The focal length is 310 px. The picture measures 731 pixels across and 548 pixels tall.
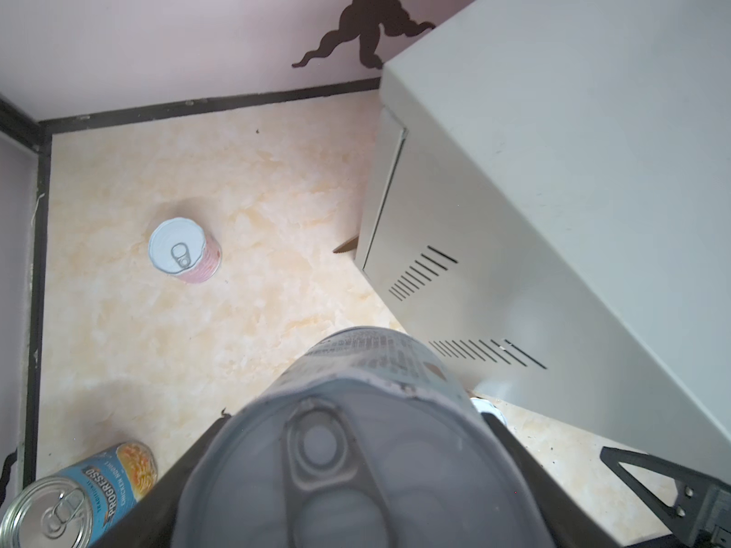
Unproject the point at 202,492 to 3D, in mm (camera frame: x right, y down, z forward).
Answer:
(-34, 42, 64)

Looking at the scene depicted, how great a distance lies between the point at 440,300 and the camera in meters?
0.27

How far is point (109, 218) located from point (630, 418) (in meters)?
0.62

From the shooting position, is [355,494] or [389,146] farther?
[389,146]

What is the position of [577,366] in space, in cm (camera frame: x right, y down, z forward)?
(10.5, 4.3, 16.1)

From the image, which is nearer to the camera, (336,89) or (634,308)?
(634,308)

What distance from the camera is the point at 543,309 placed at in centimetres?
15.4

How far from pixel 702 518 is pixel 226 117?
2.383 ft

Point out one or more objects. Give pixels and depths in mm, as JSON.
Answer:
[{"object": "short pale-lidded can", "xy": [179, 247], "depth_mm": 395}]

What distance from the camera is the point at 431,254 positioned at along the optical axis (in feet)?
0.73

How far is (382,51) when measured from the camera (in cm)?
52.6

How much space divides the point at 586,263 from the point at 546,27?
10.7 cm

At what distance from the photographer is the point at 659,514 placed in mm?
318

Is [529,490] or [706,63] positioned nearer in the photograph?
[529,490]

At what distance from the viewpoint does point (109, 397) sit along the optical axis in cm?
40.9

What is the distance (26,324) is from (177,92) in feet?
1.37

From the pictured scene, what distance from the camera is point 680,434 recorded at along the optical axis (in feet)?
0.43

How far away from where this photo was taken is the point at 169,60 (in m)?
0.45
